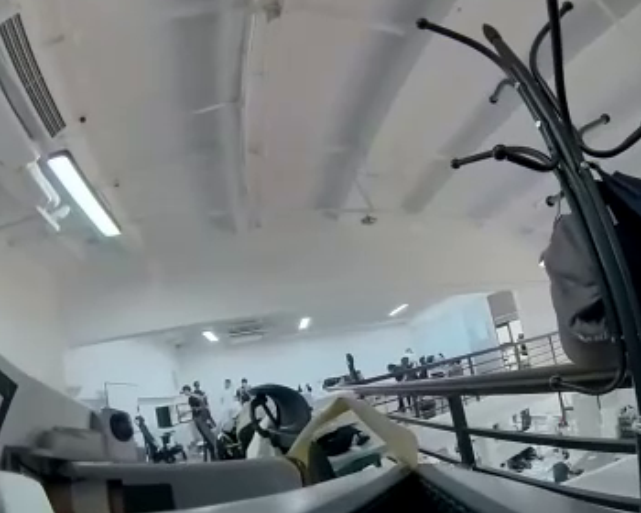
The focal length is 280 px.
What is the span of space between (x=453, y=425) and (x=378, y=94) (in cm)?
302.6

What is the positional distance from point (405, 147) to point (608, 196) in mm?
3556

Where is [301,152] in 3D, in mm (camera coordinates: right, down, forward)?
(-258, -1218, 3459)

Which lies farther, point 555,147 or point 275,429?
point 275,429

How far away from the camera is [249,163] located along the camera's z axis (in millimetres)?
3357

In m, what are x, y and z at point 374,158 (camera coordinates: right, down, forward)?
(0.639, -1.284, 3.637)

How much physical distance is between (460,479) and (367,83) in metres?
3.19

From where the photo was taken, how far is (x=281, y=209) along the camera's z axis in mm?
4388

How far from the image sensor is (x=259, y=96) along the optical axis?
102.81 inches

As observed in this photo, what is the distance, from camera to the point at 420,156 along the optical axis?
3.60 metres

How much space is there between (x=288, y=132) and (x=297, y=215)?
1543mm

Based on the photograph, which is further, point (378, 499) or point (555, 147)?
point (555, 147)

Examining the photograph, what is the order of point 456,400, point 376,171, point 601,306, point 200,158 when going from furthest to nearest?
point 376,171 → point 200,158 → point 456,400 → point 601,306

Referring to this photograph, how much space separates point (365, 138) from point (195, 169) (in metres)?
1.94

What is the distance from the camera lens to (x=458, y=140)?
10.852 ft

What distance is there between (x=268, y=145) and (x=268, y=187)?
2.318ft

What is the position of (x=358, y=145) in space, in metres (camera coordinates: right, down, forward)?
(0.392, -1.335, 3.394)

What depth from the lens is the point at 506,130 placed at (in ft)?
9.93

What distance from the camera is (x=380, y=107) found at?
113.39 inches

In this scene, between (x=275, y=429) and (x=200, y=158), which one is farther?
(x=200, y=158)

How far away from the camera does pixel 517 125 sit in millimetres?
2909

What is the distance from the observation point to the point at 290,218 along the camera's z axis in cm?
452.6

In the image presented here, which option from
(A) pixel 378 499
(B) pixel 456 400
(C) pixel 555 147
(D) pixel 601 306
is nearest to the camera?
(A) pixel 378 499
